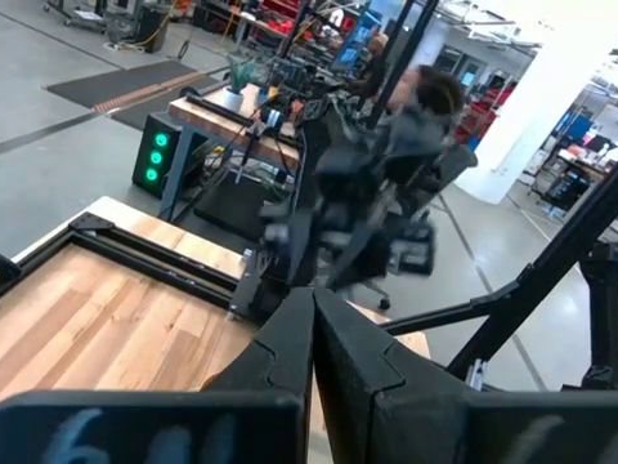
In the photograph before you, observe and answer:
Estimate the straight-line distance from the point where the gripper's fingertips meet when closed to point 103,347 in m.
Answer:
0.547

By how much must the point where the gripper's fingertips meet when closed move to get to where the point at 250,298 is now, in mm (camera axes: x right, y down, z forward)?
(-107, 98, 623)

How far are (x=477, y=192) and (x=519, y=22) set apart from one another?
197.0 centimetres

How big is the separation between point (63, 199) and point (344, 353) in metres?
2.460

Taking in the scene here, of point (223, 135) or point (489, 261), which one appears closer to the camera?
point (223, 135)

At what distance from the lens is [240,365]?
0.065m

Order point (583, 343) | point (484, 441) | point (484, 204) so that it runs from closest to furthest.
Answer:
point (484, 441)
point (583, 343)
point (484, 204)

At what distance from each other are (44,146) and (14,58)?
1.589 meters

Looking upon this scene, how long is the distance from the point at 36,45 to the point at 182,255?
169.21 inches

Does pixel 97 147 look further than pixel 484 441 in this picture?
Yes

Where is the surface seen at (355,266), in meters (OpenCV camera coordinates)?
(0.042, 0.032, 0.390)

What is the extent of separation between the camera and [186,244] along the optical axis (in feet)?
2.699

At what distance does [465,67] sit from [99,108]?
4.256 metres

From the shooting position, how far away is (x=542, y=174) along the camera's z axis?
571.1 cm

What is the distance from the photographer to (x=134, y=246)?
737 mm

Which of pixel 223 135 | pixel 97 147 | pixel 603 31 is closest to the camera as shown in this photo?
pixel 223 135

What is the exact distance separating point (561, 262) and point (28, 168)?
256.3cm

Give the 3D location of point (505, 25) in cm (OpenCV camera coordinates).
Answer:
(226.1, -239.4, 499.5)

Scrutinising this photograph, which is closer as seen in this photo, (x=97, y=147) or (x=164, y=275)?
(x=164, y=275)

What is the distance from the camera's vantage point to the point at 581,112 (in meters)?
5.293

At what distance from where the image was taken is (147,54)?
16.246 feet

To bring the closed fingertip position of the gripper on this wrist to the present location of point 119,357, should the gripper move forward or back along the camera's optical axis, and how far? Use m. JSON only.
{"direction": "forward", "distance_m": 0.442}

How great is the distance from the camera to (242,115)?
5.796ft

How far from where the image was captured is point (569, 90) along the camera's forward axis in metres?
4.573

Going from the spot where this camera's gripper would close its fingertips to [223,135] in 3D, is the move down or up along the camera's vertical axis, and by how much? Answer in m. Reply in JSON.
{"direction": "up", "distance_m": 0.387}

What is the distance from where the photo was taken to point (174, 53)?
5.239 m

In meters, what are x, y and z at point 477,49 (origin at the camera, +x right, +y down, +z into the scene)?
(2.010, -2.195, 5.175)
